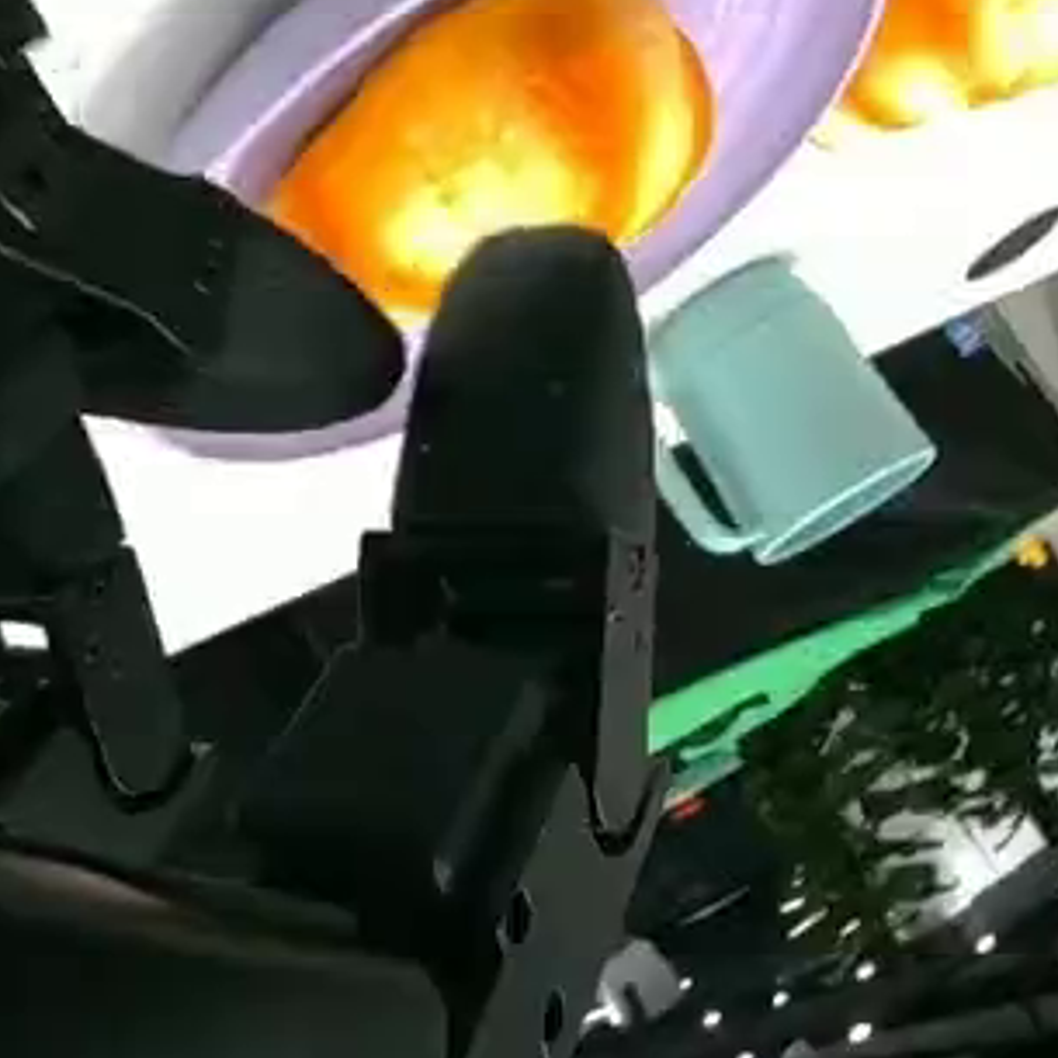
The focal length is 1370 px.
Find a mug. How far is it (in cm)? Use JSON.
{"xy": [803, 442], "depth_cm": 49.3}
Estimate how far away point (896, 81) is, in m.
0.352
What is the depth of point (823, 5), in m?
0.316
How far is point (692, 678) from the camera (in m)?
0.976
